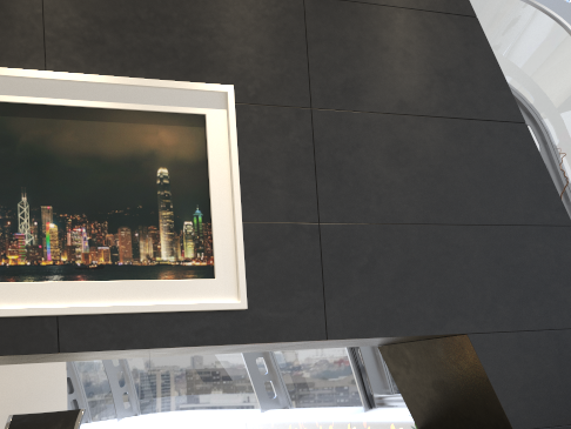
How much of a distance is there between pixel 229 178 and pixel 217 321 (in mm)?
512

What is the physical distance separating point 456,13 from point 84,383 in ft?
6.84

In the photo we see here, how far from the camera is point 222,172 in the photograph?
12.3 feet

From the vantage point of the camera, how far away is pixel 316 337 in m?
3.79

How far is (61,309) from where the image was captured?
11.2ft

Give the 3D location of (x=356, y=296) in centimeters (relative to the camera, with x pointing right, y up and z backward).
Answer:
(27, -31, -388)

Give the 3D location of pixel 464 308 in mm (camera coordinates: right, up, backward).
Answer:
(708, -370, -4067)

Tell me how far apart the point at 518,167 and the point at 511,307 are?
59cm

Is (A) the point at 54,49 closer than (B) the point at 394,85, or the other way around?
(A) the point at 54,49

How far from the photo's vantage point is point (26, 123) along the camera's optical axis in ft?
11.5

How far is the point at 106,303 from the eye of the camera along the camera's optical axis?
137 inches

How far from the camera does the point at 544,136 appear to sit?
219 inches

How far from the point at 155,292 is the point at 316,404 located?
3.13 ft

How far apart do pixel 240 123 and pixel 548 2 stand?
102 inches

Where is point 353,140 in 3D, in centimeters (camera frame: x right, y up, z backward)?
(26, 28, -400)

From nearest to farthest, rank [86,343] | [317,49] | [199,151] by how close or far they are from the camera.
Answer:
[86,343] < [199,151] < [317,49]

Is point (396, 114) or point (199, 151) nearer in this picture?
point (199, 151)

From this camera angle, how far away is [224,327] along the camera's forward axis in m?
3.65

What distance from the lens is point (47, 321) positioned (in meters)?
3.41

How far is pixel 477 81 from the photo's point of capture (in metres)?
4.29

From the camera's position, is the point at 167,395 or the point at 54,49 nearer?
the point at 54,49

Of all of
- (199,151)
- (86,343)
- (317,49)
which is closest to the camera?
(86,343)

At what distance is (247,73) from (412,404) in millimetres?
1543
